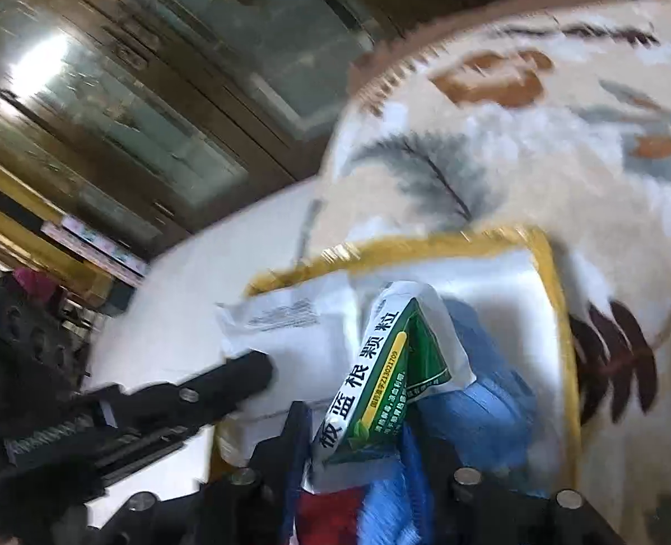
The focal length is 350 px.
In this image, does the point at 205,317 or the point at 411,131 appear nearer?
the point at 411,131

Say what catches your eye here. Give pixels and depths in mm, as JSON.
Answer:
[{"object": "dark wood cabinet", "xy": [121, 83], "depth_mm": 1007}]

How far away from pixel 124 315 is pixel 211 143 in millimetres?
1621

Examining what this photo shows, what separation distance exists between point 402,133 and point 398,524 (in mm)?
312

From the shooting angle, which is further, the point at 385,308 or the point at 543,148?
the point at 543,148

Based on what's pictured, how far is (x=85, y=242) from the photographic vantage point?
192.3cm

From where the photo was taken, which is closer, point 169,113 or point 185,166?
point 169,113

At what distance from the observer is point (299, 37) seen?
836 millimetres

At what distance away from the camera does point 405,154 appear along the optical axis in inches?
11.32

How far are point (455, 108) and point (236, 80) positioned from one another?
0.983 meters

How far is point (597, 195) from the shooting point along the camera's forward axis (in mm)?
146

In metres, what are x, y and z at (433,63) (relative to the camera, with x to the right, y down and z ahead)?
(0.113, -0.261, 0.356)

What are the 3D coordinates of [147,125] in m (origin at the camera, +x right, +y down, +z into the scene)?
(-0.785, -0.644, 1.203)

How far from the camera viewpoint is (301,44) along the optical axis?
85.8 cm

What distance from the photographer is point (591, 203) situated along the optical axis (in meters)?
0.149

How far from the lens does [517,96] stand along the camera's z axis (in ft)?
0.775

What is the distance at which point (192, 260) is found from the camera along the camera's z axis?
1723 mm

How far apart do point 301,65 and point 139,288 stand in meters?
1.946
